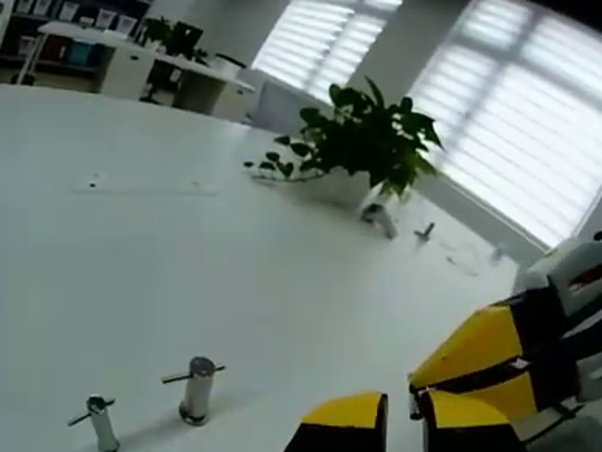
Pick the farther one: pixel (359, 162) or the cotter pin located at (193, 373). pixel (359, 162)
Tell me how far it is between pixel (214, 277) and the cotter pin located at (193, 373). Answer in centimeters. about 21.4cm
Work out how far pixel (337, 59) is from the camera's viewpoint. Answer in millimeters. about 3175mm
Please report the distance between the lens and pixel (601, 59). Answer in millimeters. about 1528mm
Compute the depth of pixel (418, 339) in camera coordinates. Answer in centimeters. about 48.0cm
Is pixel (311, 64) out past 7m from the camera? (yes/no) no
